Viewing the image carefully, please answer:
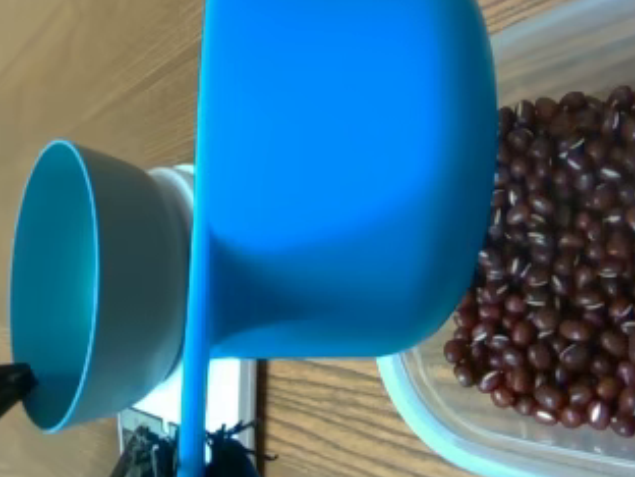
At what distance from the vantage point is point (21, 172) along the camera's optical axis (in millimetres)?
794

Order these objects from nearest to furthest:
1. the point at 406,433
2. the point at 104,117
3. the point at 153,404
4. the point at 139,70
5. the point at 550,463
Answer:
the point at 550,463 < the point at 406,433 < the point at 153,404 < the point at 139,70 < the point at 104,117

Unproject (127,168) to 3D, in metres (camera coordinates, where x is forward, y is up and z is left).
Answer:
(0.353, 0.039, 0.105)

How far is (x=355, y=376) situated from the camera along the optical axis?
0.32m

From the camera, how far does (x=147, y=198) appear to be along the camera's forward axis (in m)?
0.34

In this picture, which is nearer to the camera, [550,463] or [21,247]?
[550,463]

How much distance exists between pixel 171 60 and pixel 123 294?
0.788ft

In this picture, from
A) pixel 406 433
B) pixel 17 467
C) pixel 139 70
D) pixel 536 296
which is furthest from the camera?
pixel 17 467

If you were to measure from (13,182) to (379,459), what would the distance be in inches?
27.20

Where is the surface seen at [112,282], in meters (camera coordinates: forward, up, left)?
(0.307, -0.021, 0.098)

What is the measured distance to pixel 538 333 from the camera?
202 millimetres

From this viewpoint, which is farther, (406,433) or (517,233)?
(406,433)

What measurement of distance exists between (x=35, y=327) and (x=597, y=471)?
0.36m

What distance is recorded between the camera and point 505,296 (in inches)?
8.17

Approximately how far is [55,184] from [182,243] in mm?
112

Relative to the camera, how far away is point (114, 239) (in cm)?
31.2

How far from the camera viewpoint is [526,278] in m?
0.20

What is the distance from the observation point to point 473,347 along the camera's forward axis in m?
0.21

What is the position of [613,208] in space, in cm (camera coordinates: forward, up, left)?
(19.4, 0.8, -7.9)

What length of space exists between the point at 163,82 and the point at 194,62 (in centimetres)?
4.5

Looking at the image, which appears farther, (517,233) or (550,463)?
(517,233)

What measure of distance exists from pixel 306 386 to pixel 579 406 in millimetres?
170

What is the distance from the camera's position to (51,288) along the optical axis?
43.8 cm
